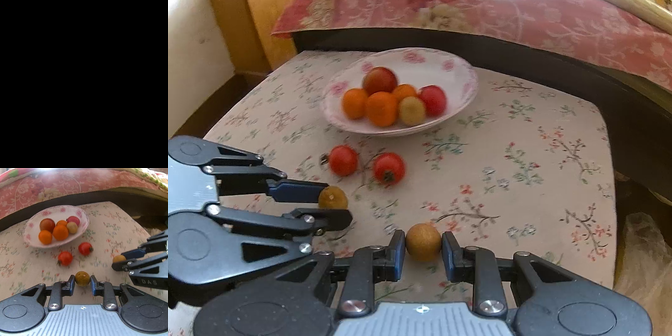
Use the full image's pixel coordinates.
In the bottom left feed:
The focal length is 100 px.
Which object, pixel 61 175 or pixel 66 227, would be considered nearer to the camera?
pixel 66 227

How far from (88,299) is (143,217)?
714 millimetres

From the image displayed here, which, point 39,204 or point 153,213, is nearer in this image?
point 39,204

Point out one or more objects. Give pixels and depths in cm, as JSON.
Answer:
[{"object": "small brown-green round fruit", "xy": [82, 280], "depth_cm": 13.8}, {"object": "pink patterned quilt", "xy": [44, 191], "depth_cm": 26.6}, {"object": "white floral bowl", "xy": [83, 219], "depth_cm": 25.0}]

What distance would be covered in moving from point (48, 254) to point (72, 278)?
0.345 feet

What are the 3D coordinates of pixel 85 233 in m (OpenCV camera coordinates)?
(0.003, -0.050, 0.251)

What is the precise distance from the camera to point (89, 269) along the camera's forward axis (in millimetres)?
187

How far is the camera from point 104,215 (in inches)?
11.94

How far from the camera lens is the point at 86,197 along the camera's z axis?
33.1 centimetres

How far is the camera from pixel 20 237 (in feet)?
0.814

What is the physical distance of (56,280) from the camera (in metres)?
0.172

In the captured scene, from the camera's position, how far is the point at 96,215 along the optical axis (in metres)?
0.304

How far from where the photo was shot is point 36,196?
0.265 meters

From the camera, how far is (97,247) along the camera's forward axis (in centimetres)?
22.1

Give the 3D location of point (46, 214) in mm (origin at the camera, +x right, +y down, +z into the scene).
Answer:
(-121, -121, 281)

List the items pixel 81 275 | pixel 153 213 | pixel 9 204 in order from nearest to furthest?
pixel 81 275 → pixel 9 204 → pixel 153 213

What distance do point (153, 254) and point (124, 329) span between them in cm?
23.1

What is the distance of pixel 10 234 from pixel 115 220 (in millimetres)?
355
